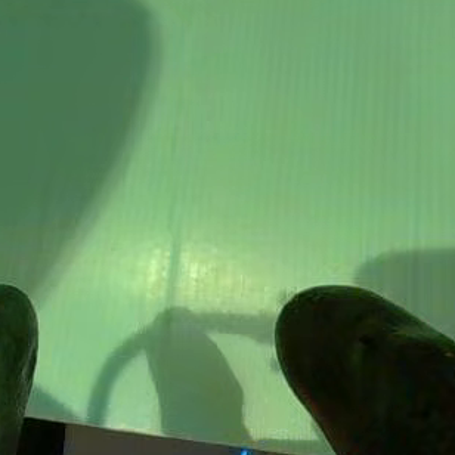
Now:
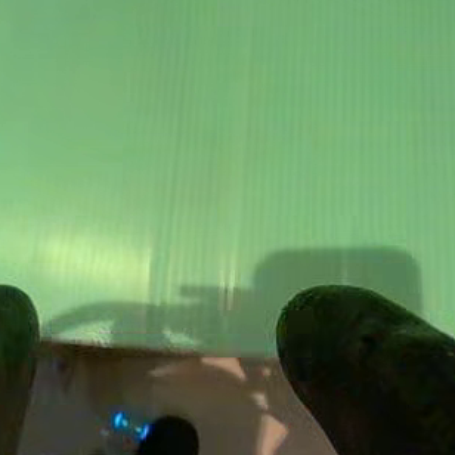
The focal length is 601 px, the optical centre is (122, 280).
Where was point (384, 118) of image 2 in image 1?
out of view
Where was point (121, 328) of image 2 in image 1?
hidden
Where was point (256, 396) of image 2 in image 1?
hidden
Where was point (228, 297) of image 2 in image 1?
out of view
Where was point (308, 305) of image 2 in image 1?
on the gripper
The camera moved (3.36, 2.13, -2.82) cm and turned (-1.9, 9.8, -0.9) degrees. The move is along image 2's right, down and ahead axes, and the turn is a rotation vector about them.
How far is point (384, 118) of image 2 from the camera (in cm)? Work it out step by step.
Same point in image 1: out of view, so can't triangulate
Depth by eye ≈ 18.7 cm
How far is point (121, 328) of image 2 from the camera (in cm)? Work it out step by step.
Same point in image 1: hidden, so can't triangulate
Depth by eye ≈ 19.6 cm
